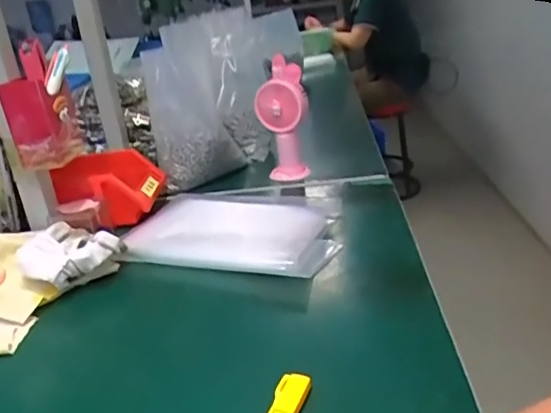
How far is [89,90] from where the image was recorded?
1020 millimetres

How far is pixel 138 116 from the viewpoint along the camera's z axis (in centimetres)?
101.2

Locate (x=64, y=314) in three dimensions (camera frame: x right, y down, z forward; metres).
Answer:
(-0.231, 0.119, 0.594)

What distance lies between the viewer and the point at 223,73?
40.47 inches

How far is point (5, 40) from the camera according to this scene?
2.046 feet

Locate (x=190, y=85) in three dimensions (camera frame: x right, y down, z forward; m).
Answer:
(-0.142, -0.201, 0.906)

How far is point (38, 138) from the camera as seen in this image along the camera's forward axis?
0.631 meters

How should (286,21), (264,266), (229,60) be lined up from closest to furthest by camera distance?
1. (264,266)
2. (229,60)
3. (286,21)

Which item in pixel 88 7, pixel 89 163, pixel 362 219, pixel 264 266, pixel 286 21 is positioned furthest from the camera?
pixel 286 21

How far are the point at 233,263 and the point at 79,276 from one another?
0.169 m

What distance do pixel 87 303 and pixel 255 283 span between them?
0.629 ft

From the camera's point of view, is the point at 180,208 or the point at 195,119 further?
the point at 195,119

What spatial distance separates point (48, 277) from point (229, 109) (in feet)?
1.703

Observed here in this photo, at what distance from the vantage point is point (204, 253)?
0.603 meters

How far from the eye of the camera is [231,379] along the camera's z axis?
1.965 feet

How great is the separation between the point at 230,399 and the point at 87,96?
67.7 centimetres

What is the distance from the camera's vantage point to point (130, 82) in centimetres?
107.0

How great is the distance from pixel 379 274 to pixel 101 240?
1.004ft

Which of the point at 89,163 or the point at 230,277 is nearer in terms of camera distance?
the point at 230,277

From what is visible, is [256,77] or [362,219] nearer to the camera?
[362,219]

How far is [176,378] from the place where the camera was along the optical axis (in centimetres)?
60.7

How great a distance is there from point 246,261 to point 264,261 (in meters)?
0.024

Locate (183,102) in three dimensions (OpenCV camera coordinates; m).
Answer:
(-0.161, -0.181, 0.951)
